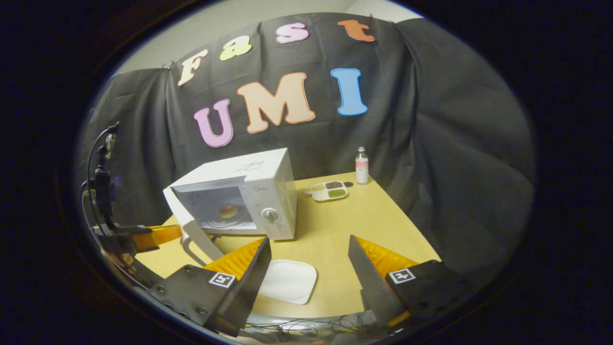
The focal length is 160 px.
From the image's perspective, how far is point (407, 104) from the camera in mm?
600

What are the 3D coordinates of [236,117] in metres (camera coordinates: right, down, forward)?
(-0.374, -0.353, 0.689)

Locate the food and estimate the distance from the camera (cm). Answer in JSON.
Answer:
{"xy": [228, 209], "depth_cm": 53.2}

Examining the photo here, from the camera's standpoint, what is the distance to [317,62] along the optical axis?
21.49 inches

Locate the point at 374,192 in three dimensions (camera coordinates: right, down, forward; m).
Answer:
(0.283, 0.075, 0.602)

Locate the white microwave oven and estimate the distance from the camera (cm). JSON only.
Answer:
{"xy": [248, 196], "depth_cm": 39.0}

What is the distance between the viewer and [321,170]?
2.673 feet

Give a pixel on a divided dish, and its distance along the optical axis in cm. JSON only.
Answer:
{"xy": [329, 190], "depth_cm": 67.2}

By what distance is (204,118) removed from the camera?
68.7 cm

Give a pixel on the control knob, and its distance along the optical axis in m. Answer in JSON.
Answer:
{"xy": [270, 215], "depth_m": 0.373}

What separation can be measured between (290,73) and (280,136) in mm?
375

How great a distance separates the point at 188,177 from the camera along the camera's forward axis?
0.449 meters

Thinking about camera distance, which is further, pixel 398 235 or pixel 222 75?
pixel 222 75

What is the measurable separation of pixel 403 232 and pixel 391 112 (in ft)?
2.133

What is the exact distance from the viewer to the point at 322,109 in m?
0.669

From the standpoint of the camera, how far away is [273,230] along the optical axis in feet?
1.332

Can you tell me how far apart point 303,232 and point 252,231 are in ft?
0.556

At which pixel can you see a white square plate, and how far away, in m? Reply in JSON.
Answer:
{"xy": [289, 280], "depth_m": 0.287}

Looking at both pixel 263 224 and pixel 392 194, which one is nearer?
pixel 263 224

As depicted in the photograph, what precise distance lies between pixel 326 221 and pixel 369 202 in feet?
0.623

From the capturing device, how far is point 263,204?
14.43 inches

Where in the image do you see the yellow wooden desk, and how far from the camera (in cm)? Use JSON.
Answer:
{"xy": [335, 225], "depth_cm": 46.7}

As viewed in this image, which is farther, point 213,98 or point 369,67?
point 213,98
